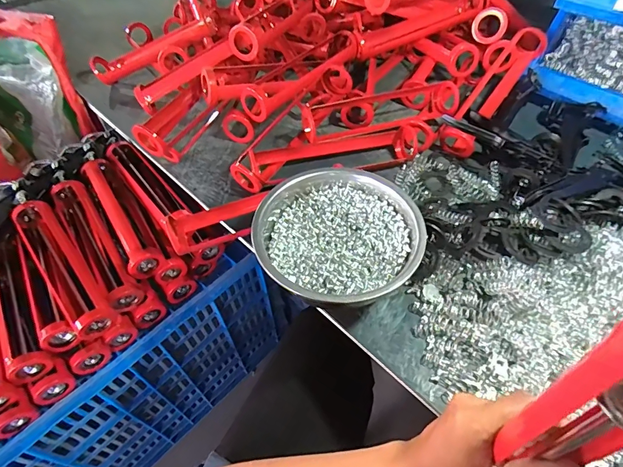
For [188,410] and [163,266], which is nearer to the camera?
[163,266]

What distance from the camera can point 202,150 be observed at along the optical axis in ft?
2.066

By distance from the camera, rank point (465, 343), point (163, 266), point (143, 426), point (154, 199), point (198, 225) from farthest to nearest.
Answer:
point (143, 426)
point (154, 199)
point (163, 266)
point (198, 225)
point (465, 343)

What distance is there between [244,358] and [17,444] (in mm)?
482

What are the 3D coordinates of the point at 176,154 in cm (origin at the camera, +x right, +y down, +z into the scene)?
(-21.6, -12.6, 61.3)

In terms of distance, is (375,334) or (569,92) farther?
(569,92)

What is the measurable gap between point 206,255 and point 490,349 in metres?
0.458

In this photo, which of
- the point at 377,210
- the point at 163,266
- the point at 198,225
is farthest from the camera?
the point at 163,266

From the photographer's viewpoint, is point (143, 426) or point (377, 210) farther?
point (143, 426)

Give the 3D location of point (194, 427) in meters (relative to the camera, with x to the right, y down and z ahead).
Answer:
(-0.276, 0.459, 0.903)

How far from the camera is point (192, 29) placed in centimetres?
70.2

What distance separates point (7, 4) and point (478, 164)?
4.080 feet

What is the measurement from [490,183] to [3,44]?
92.4 cm

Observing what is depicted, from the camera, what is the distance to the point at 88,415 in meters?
0.620

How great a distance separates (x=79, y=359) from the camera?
56.2 cm

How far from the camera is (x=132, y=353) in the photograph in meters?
0.623

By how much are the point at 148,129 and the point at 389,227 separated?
0.386m

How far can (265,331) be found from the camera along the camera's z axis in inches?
36.66

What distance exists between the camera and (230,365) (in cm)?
91.0

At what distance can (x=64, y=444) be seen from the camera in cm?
62.1

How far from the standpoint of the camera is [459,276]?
0.447 meters

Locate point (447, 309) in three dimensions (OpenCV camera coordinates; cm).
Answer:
(15.1, 8.5, 43.0)

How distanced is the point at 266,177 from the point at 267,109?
102mm
